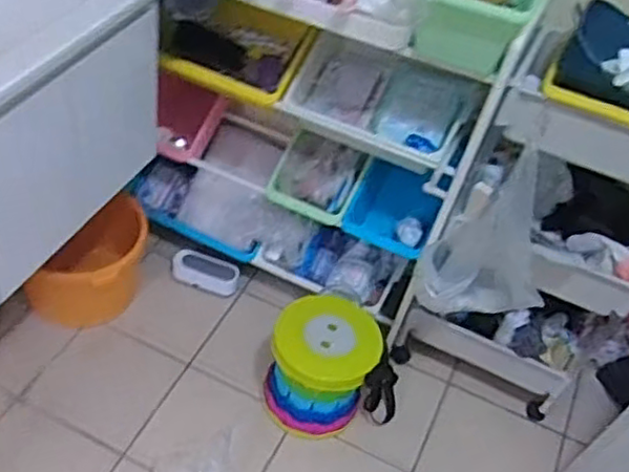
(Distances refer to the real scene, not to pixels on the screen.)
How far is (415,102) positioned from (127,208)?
751 mm

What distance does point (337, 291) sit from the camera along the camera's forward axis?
72.27 inches

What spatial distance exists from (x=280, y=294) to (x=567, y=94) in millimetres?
896

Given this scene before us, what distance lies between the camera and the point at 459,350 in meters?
1.793

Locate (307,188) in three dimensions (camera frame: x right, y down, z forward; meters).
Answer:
(-0.023, -0.112, 1.713)

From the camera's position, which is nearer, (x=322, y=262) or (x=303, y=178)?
(x=303, y=178)

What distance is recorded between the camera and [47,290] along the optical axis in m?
1.652

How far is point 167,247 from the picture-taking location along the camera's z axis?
76.52 inches

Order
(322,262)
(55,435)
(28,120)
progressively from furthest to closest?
(322,262) > (55,435) > (28,120)

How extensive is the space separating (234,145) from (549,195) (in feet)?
2.644

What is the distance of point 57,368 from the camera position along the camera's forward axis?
1665mm

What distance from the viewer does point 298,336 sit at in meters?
1.524

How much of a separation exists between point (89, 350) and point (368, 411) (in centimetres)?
73.2

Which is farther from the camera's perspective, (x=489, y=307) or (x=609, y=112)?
(x=489, y=307)

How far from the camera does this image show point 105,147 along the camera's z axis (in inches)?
56.07

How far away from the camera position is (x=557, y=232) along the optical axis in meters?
1.624

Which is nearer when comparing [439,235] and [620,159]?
[620,159]

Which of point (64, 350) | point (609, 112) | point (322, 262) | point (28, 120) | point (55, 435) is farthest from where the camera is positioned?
point (322, 262)

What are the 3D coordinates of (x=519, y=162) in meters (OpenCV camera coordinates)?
(0.394, -0.137, 1.451)

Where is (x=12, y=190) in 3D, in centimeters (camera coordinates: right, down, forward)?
(-53.0, -8.2, 116.5)

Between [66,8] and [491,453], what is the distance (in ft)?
4.466

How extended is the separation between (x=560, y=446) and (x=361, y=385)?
598 millimetres

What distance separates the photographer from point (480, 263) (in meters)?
1.513
